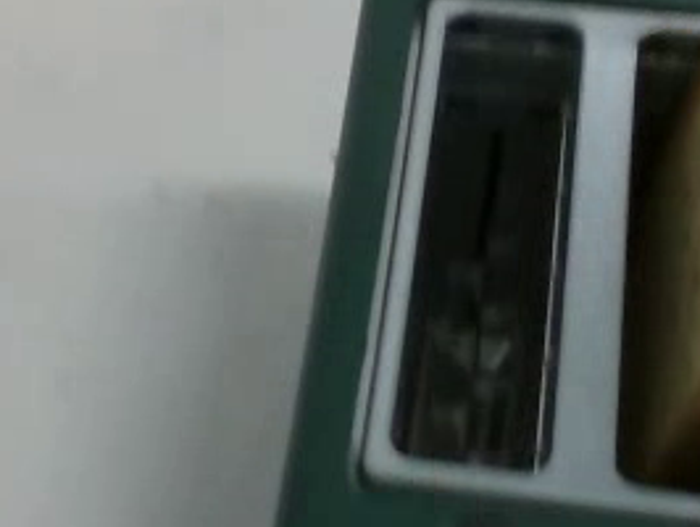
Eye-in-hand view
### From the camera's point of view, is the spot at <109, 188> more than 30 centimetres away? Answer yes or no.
yes

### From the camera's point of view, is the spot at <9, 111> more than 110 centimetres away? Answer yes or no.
no

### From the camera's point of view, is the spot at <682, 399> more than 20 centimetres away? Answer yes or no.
yes

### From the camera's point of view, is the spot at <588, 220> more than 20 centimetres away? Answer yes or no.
yes

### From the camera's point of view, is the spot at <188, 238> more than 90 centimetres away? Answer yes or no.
no

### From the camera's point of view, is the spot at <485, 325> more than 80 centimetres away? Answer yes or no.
no

